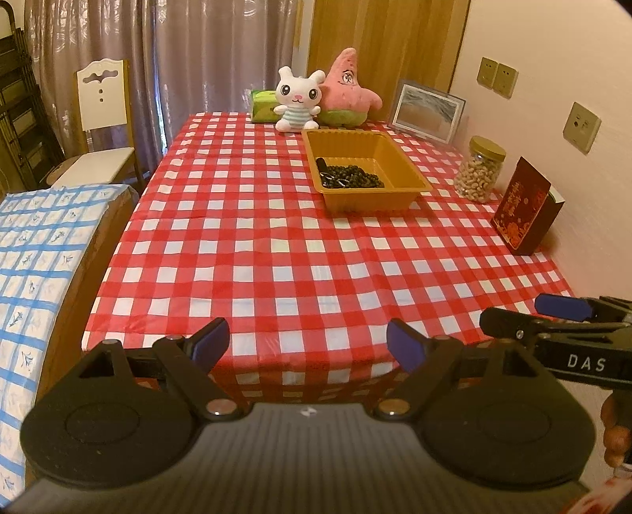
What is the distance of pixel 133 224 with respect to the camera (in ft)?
1.40

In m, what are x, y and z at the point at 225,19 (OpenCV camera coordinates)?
(-0.447, -1.246, 1.180)

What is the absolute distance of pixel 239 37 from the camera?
4.188 ft

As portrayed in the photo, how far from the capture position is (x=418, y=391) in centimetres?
6.5

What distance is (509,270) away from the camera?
441 millimetres

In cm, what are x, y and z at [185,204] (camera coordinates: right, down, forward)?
(-21.3, -8.1, 48.0)

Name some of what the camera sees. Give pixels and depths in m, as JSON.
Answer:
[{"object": "pink star plush", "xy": [347, 87], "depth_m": 0.722}, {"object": "red gift bag", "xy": [523, 208], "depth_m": 0.436}, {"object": "white bunny plush", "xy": [296, 99], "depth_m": 0.678}, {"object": "green tissue box", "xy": [262, 104], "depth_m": 0.726}, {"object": "orange plastic tray", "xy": [399, 158], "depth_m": 0.572}]

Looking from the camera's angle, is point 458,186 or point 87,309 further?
point 87,309

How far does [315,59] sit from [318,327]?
0.77m

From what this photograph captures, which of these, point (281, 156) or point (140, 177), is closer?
point (281, 156)

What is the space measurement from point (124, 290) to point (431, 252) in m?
0.47

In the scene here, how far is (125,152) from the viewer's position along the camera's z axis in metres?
1.27

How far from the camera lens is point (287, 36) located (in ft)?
4.22

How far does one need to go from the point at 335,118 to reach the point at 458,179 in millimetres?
375

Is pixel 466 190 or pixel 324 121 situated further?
pixel 324 121

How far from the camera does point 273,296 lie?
14.41 inches

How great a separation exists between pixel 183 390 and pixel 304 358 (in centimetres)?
26.0

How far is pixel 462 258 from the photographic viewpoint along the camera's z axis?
17.77 inches
